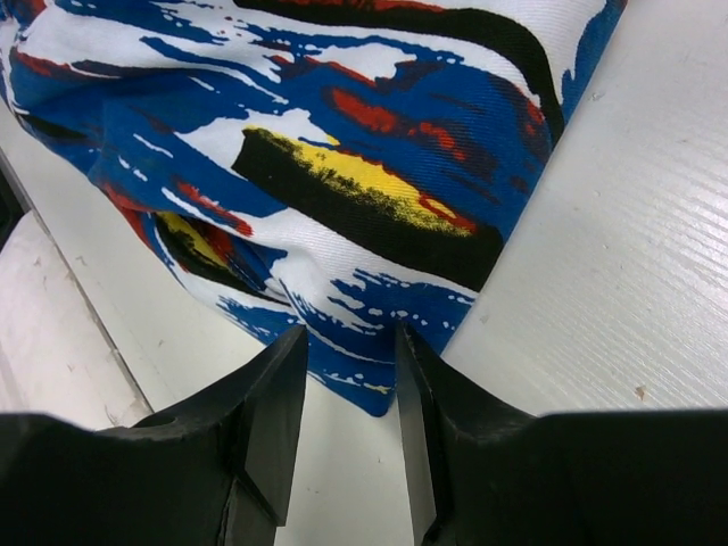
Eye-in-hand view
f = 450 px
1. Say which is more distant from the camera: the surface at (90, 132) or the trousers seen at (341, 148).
surface at (90, 132)
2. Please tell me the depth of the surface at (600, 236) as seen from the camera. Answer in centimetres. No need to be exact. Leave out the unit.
15
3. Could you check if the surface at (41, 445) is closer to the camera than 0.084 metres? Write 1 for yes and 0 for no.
1
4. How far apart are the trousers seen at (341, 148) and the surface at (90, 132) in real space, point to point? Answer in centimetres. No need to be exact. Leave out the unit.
17
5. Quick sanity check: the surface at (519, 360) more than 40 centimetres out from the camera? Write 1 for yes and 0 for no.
0
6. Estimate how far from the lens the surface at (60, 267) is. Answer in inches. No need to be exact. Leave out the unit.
12
